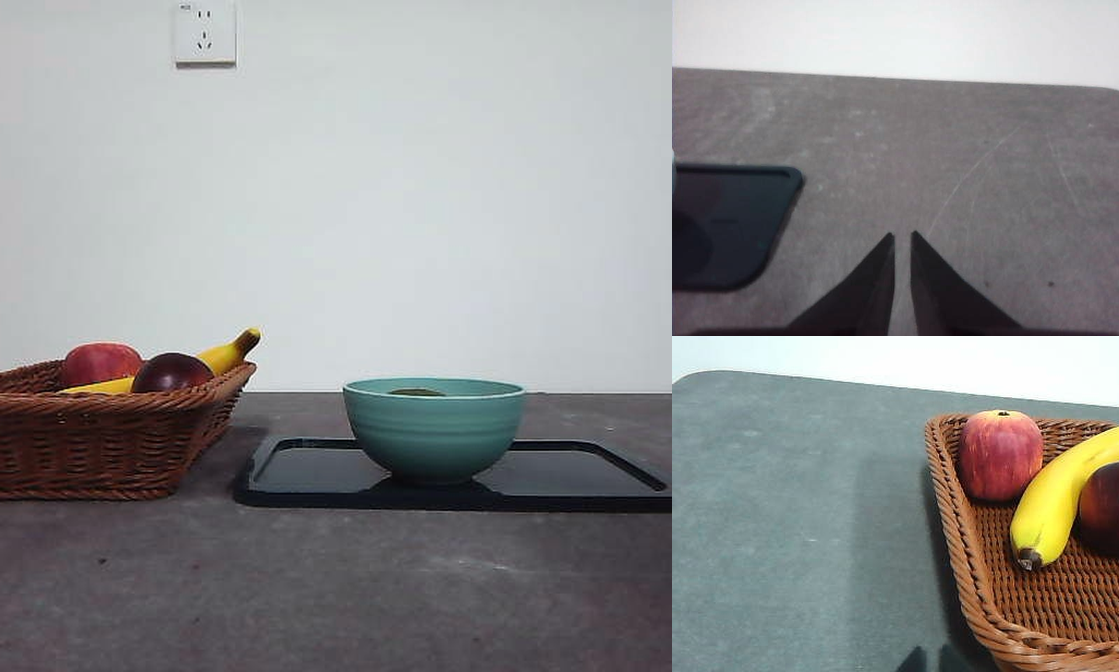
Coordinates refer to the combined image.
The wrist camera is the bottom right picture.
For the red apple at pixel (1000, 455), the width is 7 cm.
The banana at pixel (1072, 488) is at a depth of 36 cm.
